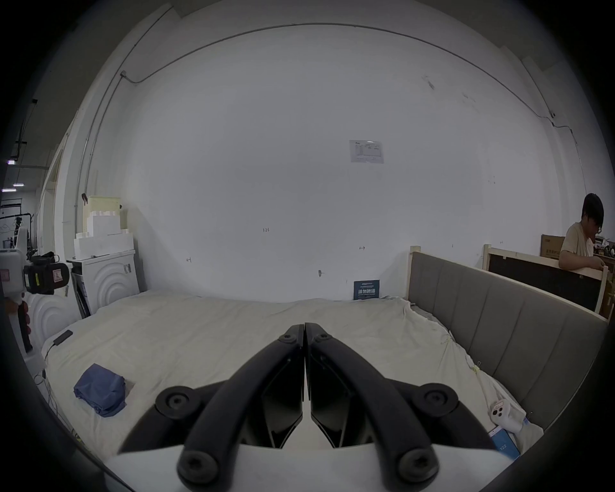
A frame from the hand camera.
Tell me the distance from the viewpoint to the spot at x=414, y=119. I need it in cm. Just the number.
99.6
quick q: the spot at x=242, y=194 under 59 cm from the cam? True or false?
false
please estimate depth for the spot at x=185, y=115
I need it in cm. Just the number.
106.1
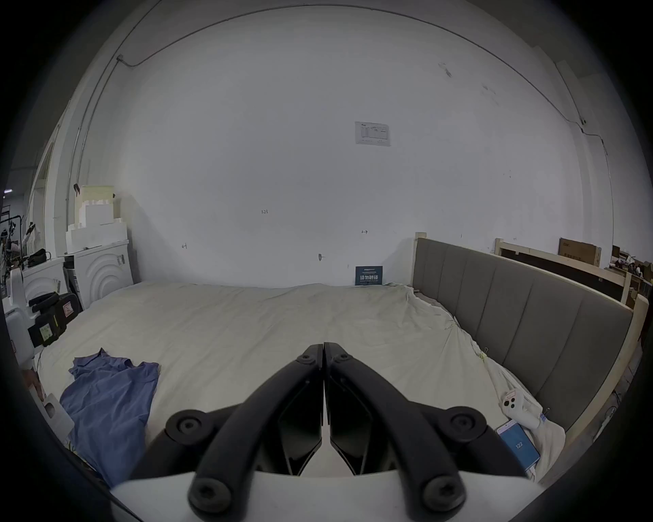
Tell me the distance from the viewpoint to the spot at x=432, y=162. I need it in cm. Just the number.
106.5
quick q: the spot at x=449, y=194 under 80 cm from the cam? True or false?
false
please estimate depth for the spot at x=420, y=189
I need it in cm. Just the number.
110.6
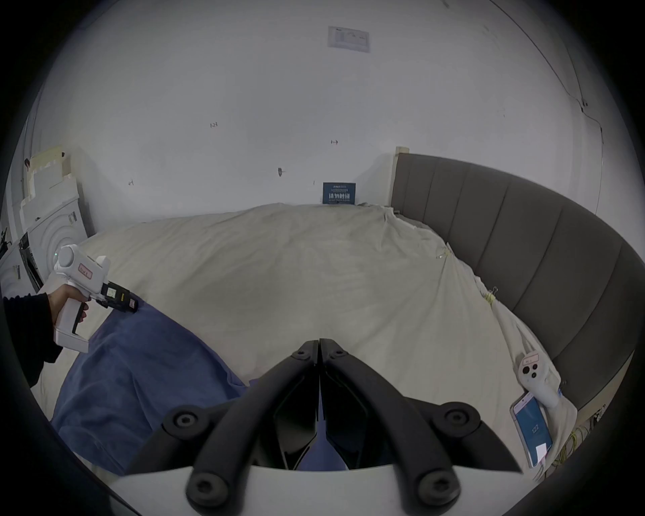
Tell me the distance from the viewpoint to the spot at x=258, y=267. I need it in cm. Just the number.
45.1
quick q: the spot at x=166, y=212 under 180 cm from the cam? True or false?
true
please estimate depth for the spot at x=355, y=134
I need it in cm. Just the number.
83.3
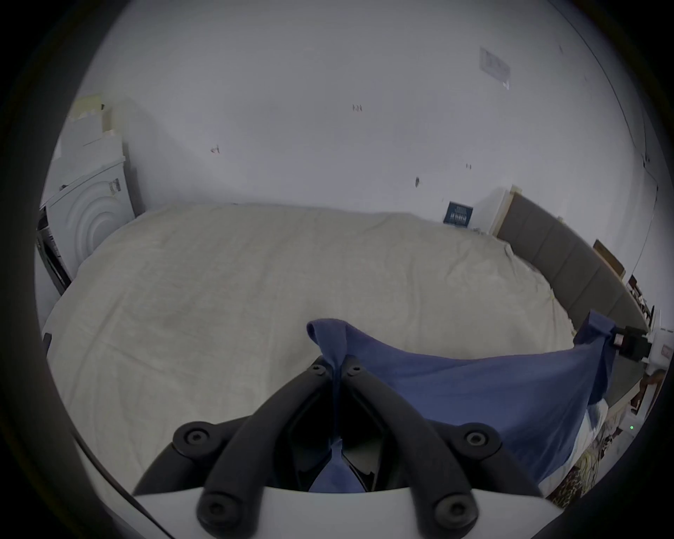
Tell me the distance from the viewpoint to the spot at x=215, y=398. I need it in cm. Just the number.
23.2
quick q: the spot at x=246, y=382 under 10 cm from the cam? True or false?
false
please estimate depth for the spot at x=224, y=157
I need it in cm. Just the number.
74.0
